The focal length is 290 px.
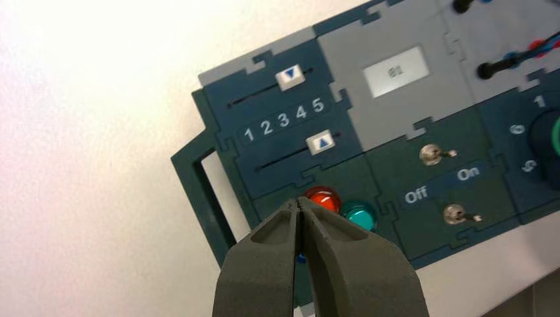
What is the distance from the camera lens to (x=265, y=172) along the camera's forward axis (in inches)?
9.20

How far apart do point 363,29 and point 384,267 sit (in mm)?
208

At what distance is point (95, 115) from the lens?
0.310 m

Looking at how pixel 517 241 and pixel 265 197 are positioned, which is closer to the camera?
pixel 265 197

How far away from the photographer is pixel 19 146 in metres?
0.311

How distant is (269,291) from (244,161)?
6.62 inches

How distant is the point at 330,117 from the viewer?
0.232 m

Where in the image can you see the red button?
(321, 197)

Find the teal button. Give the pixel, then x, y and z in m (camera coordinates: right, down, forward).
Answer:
[358,215], at (0.064, 0.044, 0.229)

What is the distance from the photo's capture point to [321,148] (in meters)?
0.218

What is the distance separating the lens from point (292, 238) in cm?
9.2

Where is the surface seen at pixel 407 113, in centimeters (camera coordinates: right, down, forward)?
(10.5, -3.8, 23.3)

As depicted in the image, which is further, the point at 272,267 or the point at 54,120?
the point at 54,120

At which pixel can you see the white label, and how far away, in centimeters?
(395, 72), 23.1 centimeters

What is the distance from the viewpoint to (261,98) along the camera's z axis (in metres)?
0.230

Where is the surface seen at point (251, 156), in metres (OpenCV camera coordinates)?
(-0.023, -0.004, 0.233)

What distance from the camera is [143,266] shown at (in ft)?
1.059

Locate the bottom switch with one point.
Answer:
[455,214]

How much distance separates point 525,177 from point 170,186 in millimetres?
336

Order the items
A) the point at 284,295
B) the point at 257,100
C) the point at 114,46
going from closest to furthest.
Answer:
the point at 284,295
the point at 257,100
the point at 114,46

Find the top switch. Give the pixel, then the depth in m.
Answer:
[432, 154], 0.234 m

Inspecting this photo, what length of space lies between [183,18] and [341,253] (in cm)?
31.1
